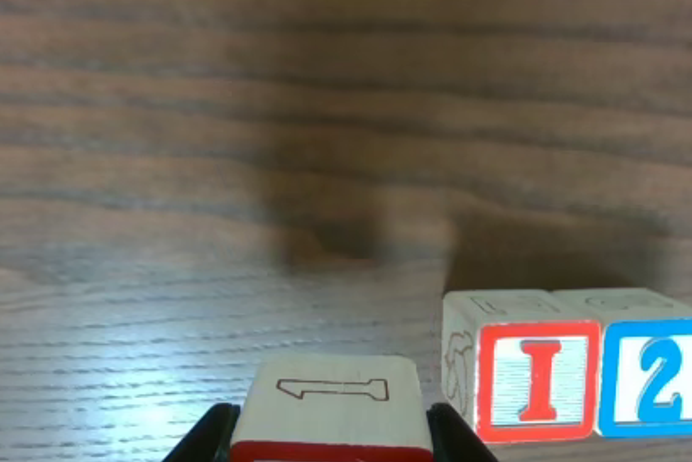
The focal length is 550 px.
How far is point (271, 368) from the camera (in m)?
0.101
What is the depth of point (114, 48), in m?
0.140
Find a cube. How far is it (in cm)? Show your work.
Location: (330, 440)
Endpoints: (230, 449), (432, 449)
Apparent size = 432 - 230 = 202 px
Actual size ≈ 2.9 cm
Distance from the camera = focal length × actual size / apparent size = 550 × 2.9 / 202 = 7.9 cm
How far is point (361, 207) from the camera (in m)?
0.150
